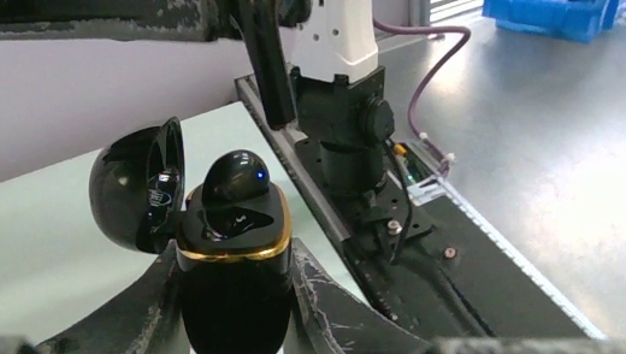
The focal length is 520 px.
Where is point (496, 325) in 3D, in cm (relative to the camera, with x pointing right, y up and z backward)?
(14.0, -11.5, -41.8)

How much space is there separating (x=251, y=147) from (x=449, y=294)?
31.3 centimetres

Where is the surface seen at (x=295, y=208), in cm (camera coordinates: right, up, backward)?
(-2.1, -3.4, -55.9)

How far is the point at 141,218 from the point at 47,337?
45.1cm

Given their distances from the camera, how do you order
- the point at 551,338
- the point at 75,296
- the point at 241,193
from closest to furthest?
the point at 241,193 < the point at 551,338 < the point at 75,296

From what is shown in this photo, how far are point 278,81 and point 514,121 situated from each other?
0.58m

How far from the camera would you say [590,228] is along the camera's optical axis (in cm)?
48.8

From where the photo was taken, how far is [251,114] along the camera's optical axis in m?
0.72

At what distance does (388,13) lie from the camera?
2.769 ft

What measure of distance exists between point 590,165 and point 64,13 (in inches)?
21.69

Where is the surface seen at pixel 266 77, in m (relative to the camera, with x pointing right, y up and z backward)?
(-0.008, 0.017, -0.088)

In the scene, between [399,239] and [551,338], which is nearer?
[551,338]

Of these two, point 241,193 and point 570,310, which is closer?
point 241,193

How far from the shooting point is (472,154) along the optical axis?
1.925 feet

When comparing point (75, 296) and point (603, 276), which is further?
point (75, 296)

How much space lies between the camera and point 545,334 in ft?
1.34

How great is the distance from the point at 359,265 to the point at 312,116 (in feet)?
0.47

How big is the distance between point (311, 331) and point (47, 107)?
722 millimetres

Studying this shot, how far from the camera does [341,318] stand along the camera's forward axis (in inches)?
3.46

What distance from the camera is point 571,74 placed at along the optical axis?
2.241 ft

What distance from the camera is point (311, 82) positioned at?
455 millimetres

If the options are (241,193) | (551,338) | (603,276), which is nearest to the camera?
(241,193)

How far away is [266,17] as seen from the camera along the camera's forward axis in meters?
0.08
